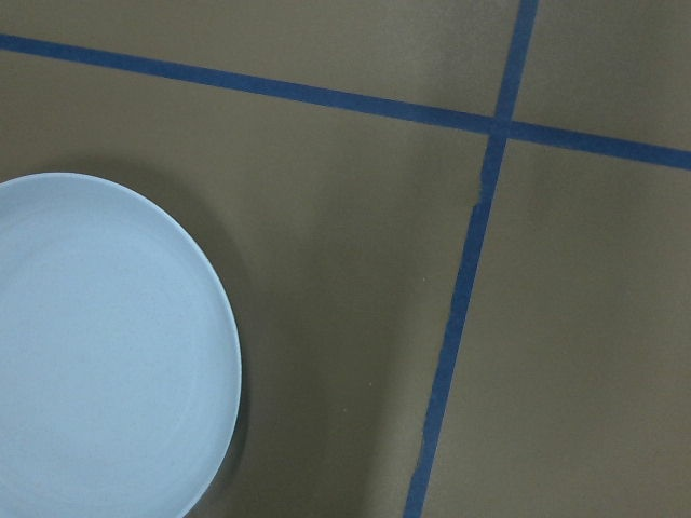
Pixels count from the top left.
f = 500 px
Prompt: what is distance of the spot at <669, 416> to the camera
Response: 273mm

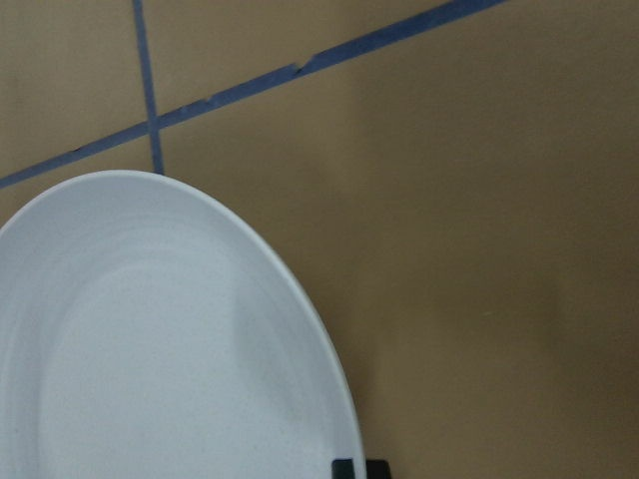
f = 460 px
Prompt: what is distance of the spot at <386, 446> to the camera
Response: 247mm

